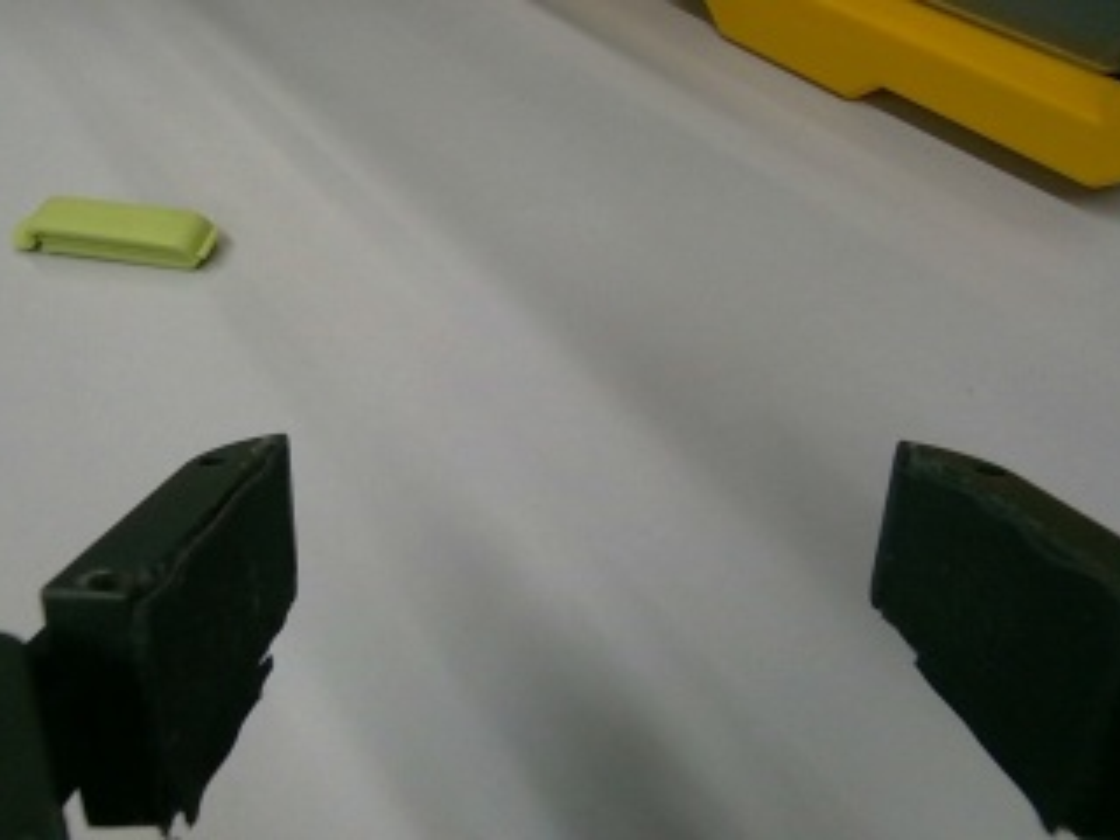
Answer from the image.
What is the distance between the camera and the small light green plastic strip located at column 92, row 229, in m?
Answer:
Its depth is about 0.210 m.
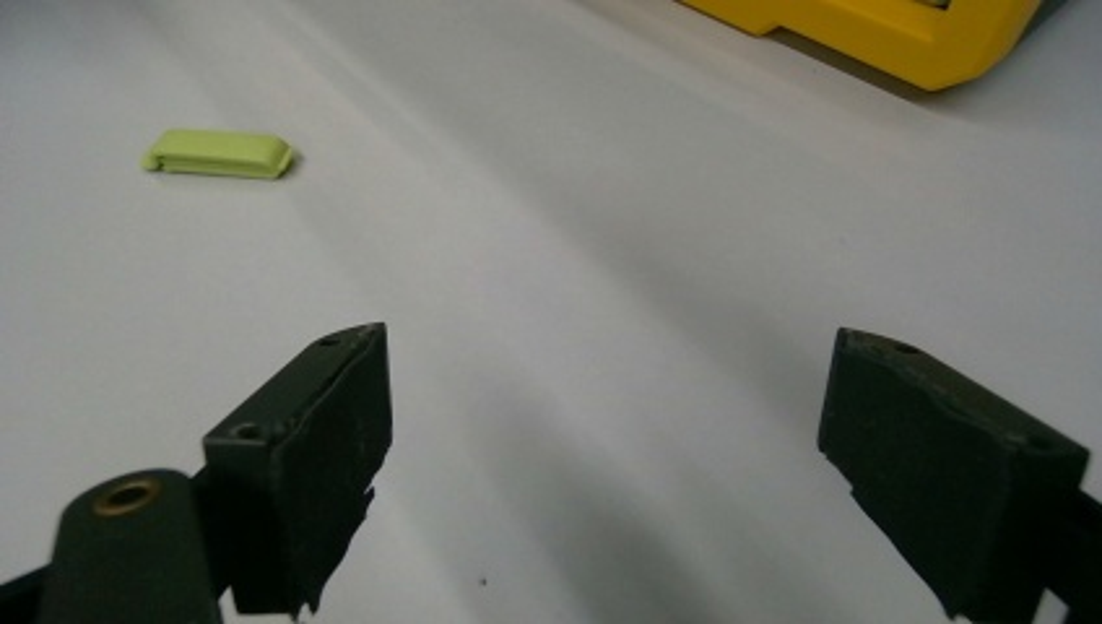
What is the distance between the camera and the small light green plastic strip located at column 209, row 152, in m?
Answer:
Its depth is about 0.210 m.
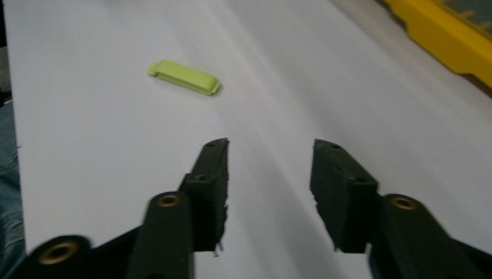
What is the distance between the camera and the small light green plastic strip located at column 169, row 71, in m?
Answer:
Its depth is about 0.204 m.
